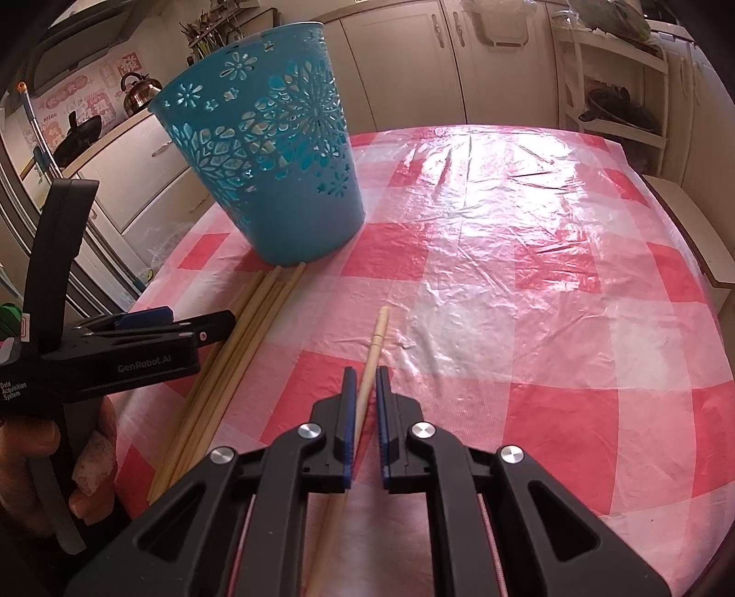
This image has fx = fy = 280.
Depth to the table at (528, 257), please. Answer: Around 15.0 cm
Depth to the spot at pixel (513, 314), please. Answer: Around 13.1 cm
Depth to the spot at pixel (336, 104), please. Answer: Around 14.6 cm
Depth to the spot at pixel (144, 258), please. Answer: Around 84.8 cm
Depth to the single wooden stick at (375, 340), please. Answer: Around 14.5 cm
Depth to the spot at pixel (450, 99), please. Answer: Around 80.6 cm
